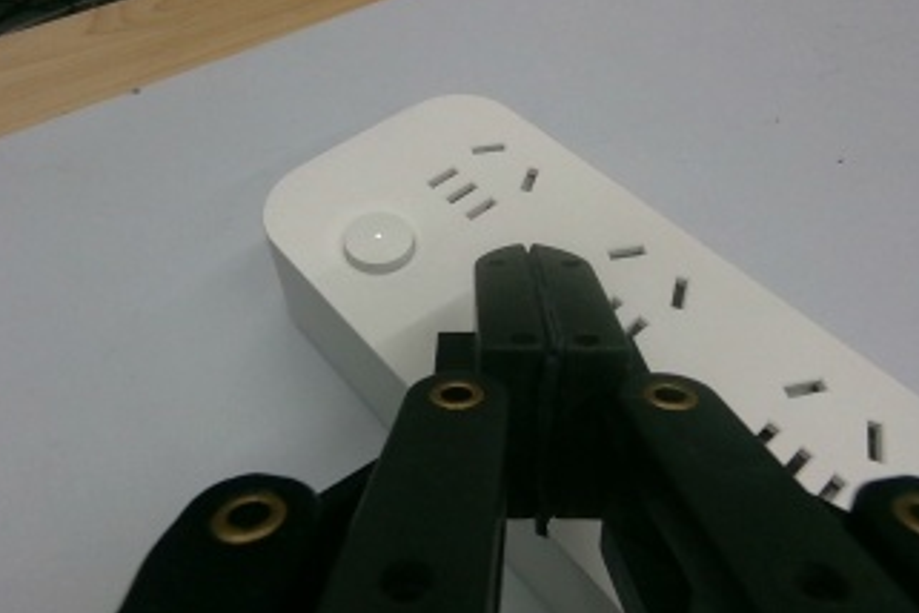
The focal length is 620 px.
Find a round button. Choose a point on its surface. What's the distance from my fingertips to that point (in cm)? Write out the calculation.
Where the fingertips would meet: pixel (508, 302), depth ≈ 10.8 cm
Round button: pixel (376, 242), depth ≈ 12.6 cm
Ahead = object depth - fingertip depth = 12.6 - 10.8 = 1.8 cm
Right of the fingertips ≈ -2.6 cm
Down from the fingertips ≈ -1.3 cm
Distance = √(ahead² + right² + down²) = √(1.8² + (-2.6)² + (-1.3)²) = 3.4 cm
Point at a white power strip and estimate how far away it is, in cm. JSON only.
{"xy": [448, 184], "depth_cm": 13.8}
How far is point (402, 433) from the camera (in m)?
0.07
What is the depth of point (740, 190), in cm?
18.5
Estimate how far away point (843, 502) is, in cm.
9.9
